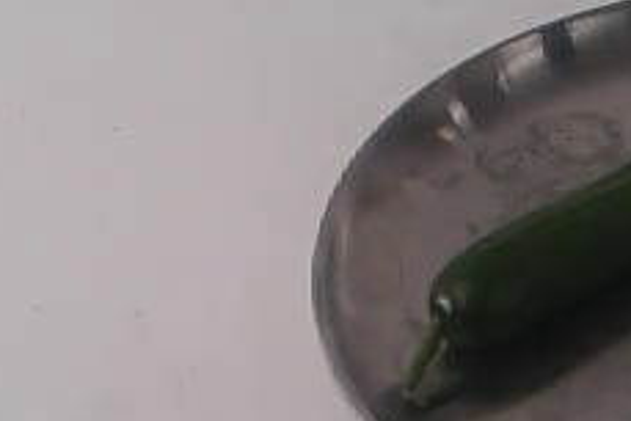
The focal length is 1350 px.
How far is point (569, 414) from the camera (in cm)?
29.3
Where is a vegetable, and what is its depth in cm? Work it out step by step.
Position in the image: (555, 257)
Opposite edges: (569, 197), (617, 274)
Span in pixels = √((617 - 569)² + (274 - 197)²) = 91 px
Real span ≈ 2.1 cm
Depth = focal length × real span / span in pixels = 1350 × 2.1 / 91 = 31.2 cm
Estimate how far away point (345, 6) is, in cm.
46.1
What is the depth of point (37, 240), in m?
0.378
